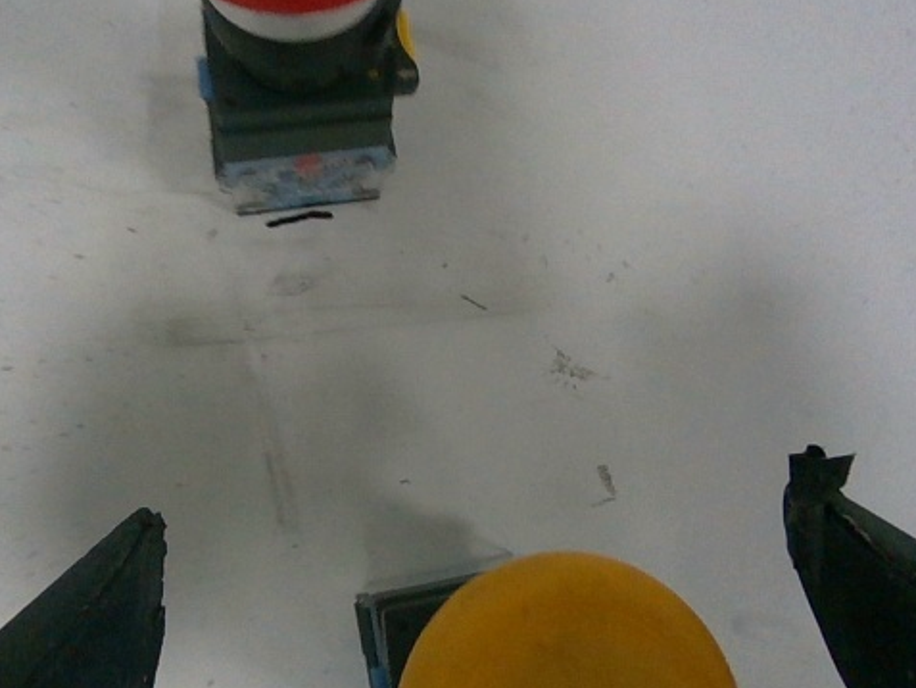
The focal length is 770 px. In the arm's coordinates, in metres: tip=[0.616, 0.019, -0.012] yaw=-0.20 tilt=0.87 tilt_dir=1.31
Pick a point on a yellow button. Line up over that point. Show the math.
Yellow button: pixel (567, 679)
Going straight down, the gripper lands at: (401, 545)
Offset right in the picture ≈ 0.010 m
Offset up in the picture ≈ -0.018 m
Picture right, in the arm's axes = (cos(yaw), sin(yaw)) = (cos(-0.20), sin(-0.20)) = (0.980, -0.199)
Picture up, in the arm's axes = (-sin(yaw), cos(yaw)) = (0.199, 0.980)
Move = offset right · picture right + offset up · picture up = 0.010 · (0.980, -0.199) + (-0.018) · (0.199, 0.980) = (0.006, -0.020) m
New position = tip + move = (0.616, 0.019) + (0.006, -0.020) = (0.622, -0.001) m
Length of the move = √(0.006² + (-0.020)²) = 0.021 m
Lined up to begin with (within 0.02 m)? 0.021 ≥ 0.02, so no
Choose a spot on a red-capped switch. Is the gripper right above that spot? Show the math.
Red-capped switch: pixel (290, 4)
Going straight down, the gripper lands at: (401, 545)
Offset right in the picture ≈ -0.023 m
Offset up in the picture ≈ 0.064 m
Picture right, in the arm's axes = (cos(yaw), sin(yaw)) = (cos(-0.20), sin(-0.20)) = (0.980, -0.199)
Picture up, in the arm's axes = (-sin(yaw), cos(yaw)) = (0.199, 0.980)
Move = offset right · picture right + offset up · picture up = -0.023 · (0.980, -0.199) + 0.064 · (0.199, 0.980) = (-0.010, 0.067) m
New position = tip + move = (0.616, 0.019) + (-0.010, 0.067) = (0.606, 0.086) m
Length of the move = √((-0.010)² + 0.067²) = 0.068 m
Lined up (within 0.02 m)? 0.068 ≥ 0.02, so no
